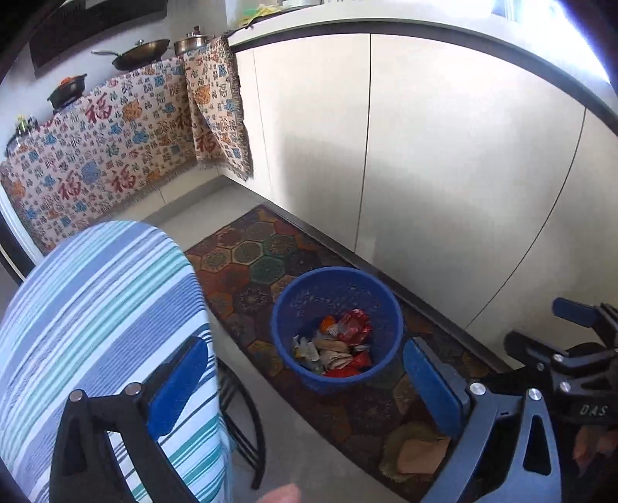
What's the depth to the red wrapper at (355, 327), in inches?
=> 21.9 in
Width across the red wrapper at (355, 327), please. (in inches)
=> 3.1 in
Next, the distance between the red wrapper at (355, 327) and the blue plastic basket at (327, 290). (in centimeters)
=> 11.9 cm
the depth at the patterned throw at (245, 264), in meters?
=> 0.848 m
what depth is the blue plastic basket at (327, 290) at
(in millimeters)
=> 535 mm
